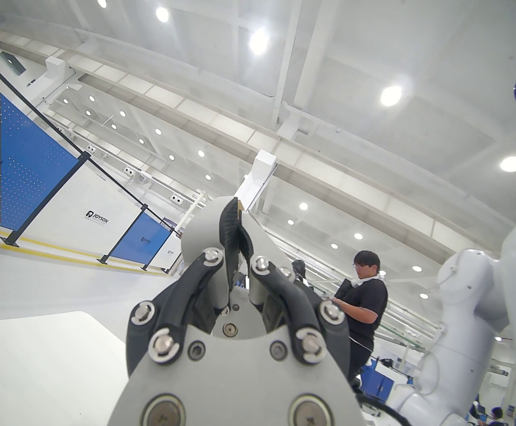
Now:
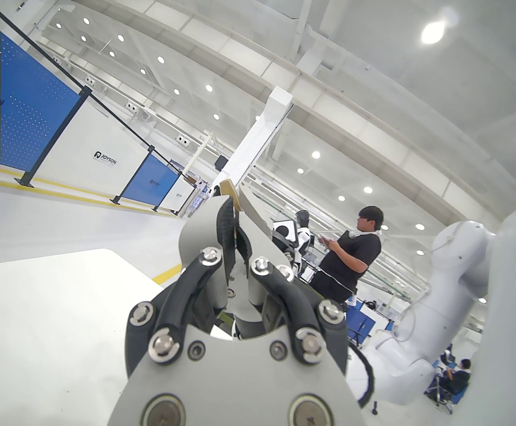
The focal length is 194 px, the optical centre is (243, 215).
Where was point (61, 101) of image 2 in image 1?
[59, 164]
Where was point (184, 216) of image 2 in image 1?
[175, 274]
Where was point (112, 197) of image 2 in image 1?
[100, 256]
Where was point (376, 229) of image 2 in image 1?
[377, 273]
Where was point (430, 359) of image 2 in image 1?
[462, 412]
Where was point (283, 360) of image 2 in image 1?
on the gripper
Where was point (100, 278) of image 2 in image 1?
[71, 344]
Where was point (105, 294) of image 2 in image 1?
[74, 364]
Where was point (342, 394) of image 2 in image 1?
on the gripper
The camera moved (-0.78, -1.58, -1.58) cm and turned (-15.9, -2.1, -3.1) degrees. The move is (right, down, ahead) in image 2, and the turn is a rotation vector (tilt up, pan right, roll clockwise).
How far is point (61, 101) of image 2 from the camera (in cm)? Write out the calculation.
Same point in image 1: (59, 164)
Lens distortion: too large to triangulate
Depth: about 176.2 cm
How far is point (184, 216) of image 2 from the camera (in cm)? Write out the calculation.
Same point in image 1: (175, 274)
Lens distortion: small
With the camera's turn undone = (175, 274) rotated by (15.9, 2.1, 3.1) degrees = (184, 215)
Shift in y = 215 - 216 = -1 px, too small to triangulate
Depth: about 654.4 cm
